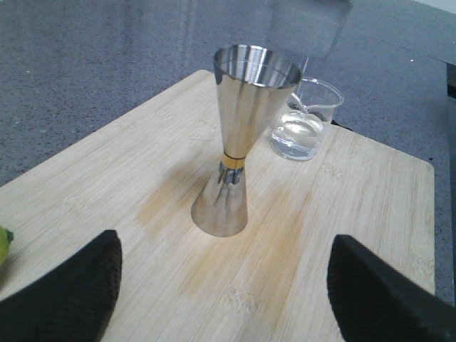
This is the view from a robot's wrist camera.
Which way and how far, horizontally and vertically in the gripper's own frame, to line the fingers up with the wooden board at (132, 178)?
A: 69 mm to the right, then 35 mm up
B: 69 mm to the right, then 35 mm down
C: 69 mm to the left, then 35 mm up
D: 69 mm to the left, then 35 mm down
D

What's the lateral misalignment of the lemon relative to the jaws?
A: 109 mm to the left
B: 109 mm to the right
A

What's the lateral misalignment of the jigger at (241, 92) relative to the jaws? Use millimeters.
7 mm to the right.

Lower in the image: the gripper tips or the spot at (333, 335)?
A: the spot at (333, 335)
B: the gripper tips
A

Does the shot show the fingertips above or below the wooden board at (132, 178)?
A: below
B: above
A

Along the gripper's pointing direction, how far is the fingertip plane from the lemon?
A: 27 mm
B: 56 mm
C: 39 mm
B

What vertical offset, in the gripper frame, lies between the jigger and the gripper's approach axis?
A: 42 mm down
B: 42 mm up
B

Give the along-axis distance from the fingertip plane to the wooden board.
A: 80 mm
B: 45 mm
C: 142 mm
C

